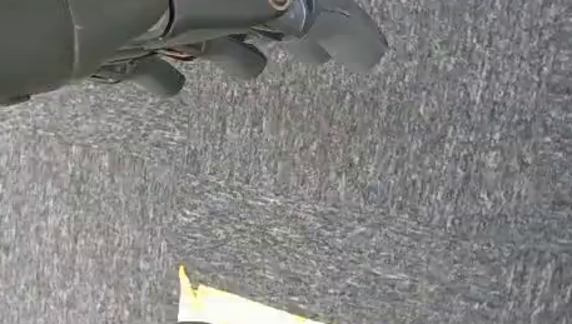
Input: depth of point column 298, row 118
Roughly is fine. Tell me briefly.
Output: Estimated at 79 cm.
Input: In terms of depth, which comes first from the camera: point column 303, row 109 or the carpet at column 510, row 109? Tell me briefly.
Output: the carpet at column 510, row 109
Input: Let me know the depth of point column 513, row 159. Roughly is fine. Tell me briefly.
Output: Looks like 67 cm.
Input: Distance between the carpet at column 510, row 109 and point column 402, row 222 please
Roughly is fine. Tell me briefly.
Output: Somewhere around 19 cm.
Input: How far away does point column 210, row 210 sit from the point where this was shot? Roughly is fine. Tell me briefly.
Output: Close to 86 cm.
Input: How far does the camera sit from point column 205, row 310? Roughly is fine. Tell me briefly.
Output: 87 cm from the camera.
Input: What's the range from the camera to point column 14, row 229? Roughly is fine. Tell me briefly.
Output: It's 108 cm away.
